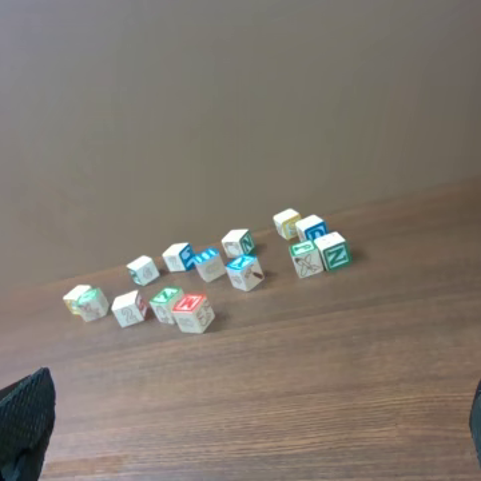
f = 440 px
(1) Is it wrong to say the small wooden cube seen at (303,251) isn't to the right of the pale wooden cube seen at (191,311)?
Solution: Yes.
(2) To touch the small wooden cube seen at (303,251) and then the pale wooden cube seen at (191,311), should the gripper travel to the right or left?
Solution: Left.
